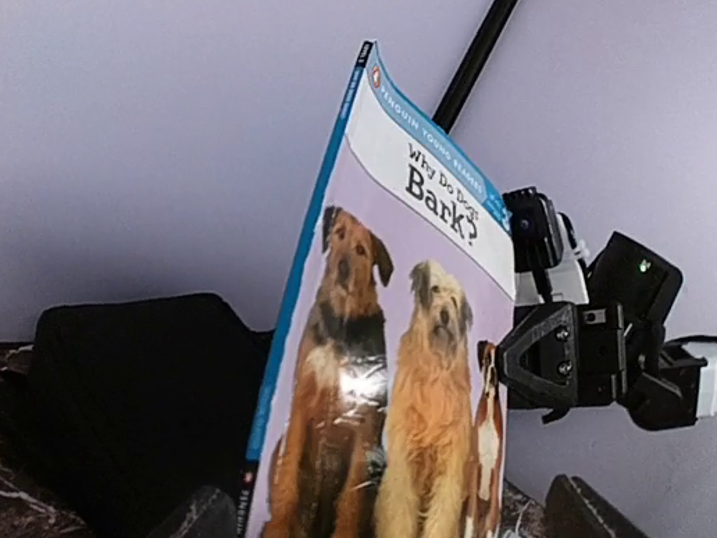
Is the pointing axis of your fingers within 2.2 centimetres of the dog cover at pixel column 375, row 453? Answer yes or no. no
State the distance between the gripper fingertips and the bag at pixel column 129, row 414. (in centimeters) around 35 centimetres
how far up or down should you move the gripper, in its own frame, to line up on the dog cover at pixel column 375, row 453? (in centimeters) down by 4 centimetres
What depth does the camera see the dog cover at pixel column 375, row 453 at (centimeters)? around 15 centimetres
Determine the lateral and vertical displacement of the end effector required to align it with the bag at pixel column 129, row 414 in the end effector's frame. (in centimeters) left by 22 centimetres, down by 18 centimetres
